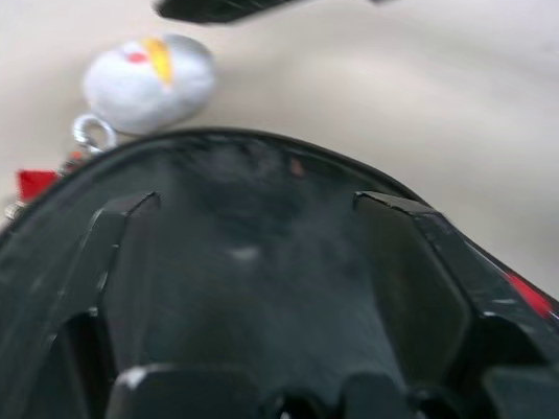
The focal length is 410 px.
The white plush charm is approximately 4.2 centimetres in width.
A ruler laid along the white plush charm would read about 6.4 centimetres.
